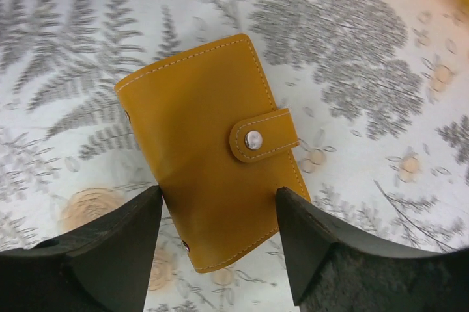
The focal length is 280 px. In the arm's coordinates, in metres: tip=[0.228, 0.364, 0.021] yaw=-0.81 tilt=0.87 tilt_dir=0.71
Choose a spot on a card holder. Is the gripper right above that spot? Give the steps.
Card holder: at (208, 149)
Spot straight below the gripper: (218, 193)
Error right in the image ≈ -0.005 m
Error up in the image ≈ 0.023 m
Image right, in the arm's axes = (cos(yaw), sin(yaw)) = (cos(-0.81), sin(-0.81)) = (0.689, -0.724)
Image up, in the arm's axes = (-sin(yaw), cos(yaw)) = (0.724, 0.689)
Move = error right × image right + error up × image up = -0.005 × (0.689, -0.724) + 0.023 × (0.724, 0.689) = (0.013, 0.019) m
Target = tip + move = (0.228, 0.364) + (0.013, 0.019) = (0.241, 0.383) m
Distance to move = √(0.013² + 0.019²) = 0.023 m
Lined up (within 0.02 m)? 0.023 ≥ 0.02, so no
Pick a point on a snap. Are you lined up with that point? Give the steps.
Snap: at (253, 140)
Spot straight below the gripper: (218, 193)
Error right in the image ≈ 0.017 m
Error up in the image ≈ 0.028 m
Image right, in the arm's axes = (cos(yaw), sin(yaw)) = (cos(-0.81), sin(-0.81)) = (0.689, -0.724)
Image up, in the arm's axes = (-sin(yaw), cos(yaw)) = (0.724, 0.689)
Move = error right × image right + error up × image up = 0.017 × (0.689, -0.724) + 0.028 × (0.724, 0.689) = (0.032, 0.007) m
Target = tip + move = (0.228, 0.364) + (0.032, 0.007) = (0.260, 0.371) m
Distance to move = √(0.032² + 0.007²) = 0.033 m
Lined up (within 0.02 m)? 0.033 ≥ 0.02, so no
